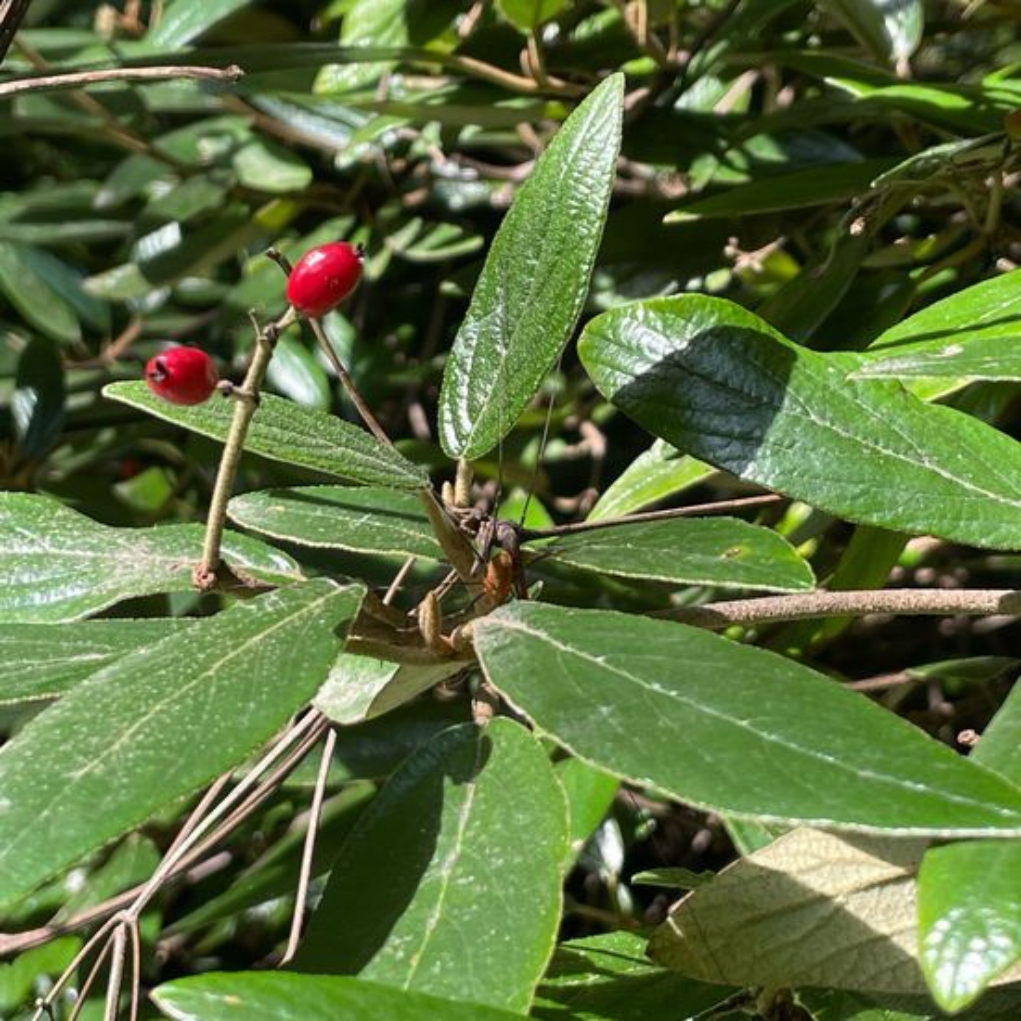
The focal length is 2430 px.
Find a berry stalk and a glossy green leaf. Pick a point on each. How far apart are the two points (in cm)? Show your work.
Berry stalk: pixel (236, 450), depth ≈ 22.9 cm
Glossy green leaf: pixel (533, 279), depth ≈ 27.4 cm
Difference across the image ≈ 3.5 cm
Depth difference = 27.4 - 22.9 = 4.5 cm
Total distance = √(difference across the image² + depth difference²) = √(3.5² + 4.5²) = 5.7 cm
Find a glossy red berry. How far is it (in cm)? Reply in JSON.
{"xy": [323, 277], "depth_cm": 24.9}
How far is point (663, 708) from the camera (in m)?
0.220
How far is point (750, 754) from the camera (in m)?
0.213
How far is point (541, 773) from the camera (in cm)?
24.3
